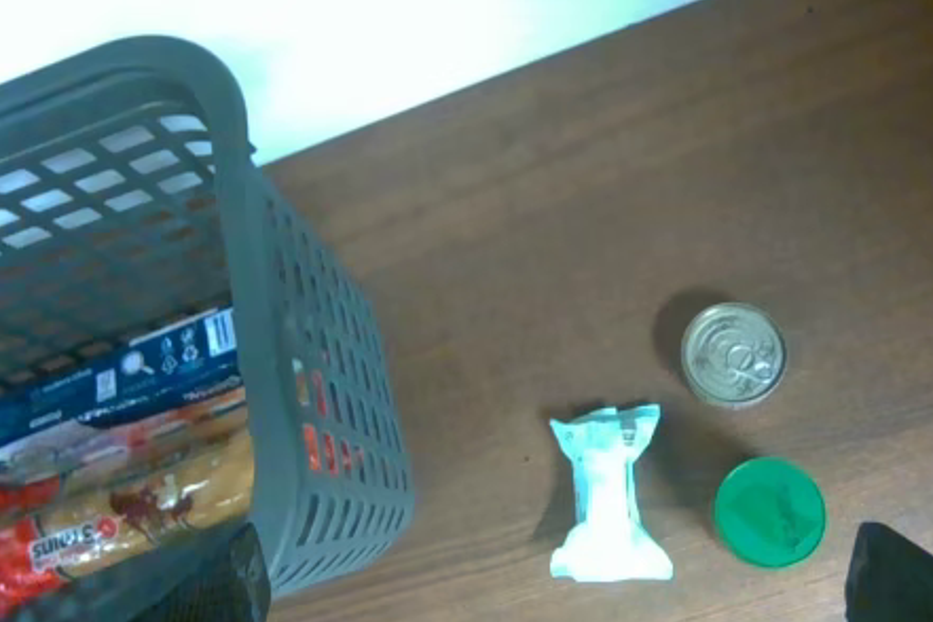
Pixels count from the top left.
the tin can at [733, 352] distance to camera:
498 millimetres
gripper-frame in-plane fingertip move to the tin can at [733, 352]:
right by 122 millimetres, down by 165 millimetres
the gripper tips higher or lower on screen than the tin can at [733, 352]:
lower
